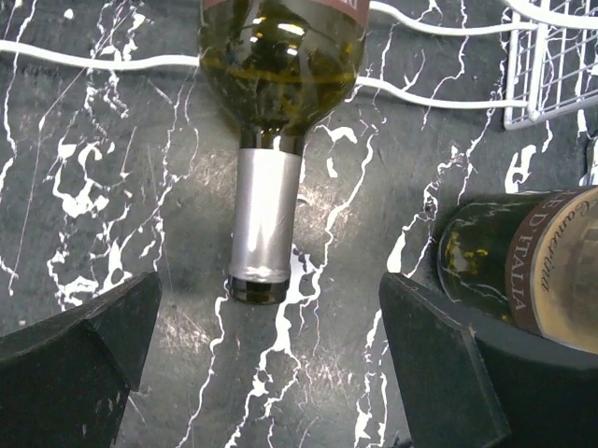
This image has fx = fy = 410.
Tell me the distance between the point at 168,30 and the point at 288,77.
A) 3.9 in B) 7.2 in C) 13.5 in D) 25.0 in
A
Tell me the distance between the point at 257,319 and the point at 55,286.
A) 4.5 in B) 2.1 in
A
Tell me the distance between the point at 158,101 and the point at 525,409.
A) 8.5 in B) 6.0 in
A
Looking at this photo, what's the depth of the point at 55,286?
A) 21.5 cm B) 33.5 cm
A
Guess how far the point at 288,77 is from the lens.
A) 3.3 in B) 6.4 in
B
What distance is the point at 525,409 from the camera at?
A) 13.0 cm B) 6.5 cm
B
